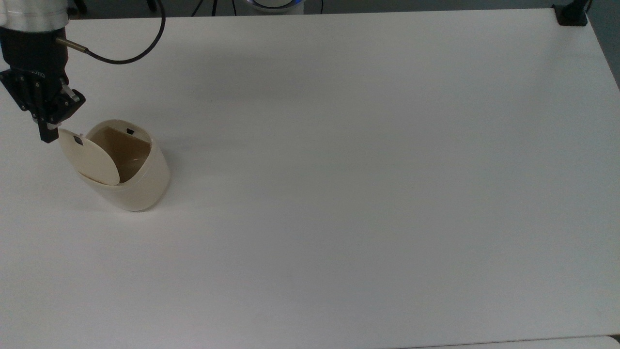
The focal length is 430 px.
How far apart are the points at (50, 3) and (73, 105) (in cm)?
13.3
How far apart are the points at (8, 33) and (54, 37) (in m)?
0.05
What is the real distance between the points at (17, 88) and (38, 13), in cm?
15.4
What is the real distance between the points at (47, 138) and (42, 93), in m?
0.08
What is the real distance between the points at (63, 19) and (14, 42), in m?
0.06
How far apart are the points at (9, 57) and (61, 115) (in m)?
0.09
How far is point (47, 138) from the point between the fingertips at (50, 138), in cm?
1.5
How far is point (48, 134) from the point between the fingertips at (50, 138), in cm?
1.7
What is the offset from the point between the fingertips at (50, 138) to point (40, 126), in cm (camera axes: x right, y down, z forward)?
0.1, -1.6, -2.5
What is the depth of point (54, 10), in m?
0.52
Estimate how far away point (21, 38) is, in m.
0.52
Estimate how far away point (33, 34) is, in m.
0.54
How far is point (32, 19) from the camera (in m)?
0.51
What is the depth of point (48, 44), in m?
0.54
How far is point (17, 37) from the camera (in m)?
0.52
